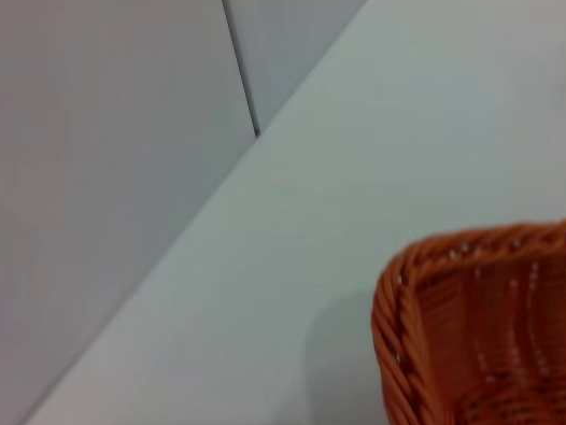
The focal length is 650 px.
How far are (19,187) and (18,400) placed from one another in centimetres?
12.1

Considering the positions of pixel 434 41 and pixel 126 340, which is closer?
pixel 126 340

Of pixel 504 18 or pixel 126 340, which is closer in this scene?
pixel 126 340

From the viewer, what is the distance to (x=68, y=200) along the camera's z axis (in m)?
0.286

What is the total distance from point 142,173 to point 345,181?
0.130m

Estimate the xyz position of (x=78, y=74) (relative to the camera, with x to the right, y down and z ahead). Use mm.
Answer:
(-81, -55, 260)

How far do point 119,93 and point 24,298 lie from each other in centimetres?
10.0

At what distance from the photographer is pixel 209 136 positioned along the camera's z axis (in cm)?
36.5

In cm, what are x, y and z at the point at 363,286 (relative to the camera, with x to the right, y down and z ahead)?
(4.3, 4.0, 35.6)

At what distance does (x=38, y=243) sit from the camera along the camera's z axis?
0.281 metres

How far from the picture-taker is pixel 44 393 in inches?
13.19

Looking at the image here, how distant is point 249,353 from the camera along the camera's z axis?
34.4cm

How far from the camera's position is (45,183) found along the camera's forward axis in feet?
0.883

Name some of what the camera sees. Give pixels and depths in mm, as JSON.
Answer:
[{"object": "orange basket", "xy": [487, 354], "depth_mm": 307}]

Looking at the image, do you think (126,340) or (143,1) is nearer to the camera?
(143,1)

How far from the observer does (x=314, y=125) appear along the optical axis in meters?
0.427

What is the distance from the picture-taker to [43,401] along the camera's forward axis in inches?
13.28

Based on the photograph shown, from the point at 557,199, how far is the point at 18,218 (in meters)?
0.280
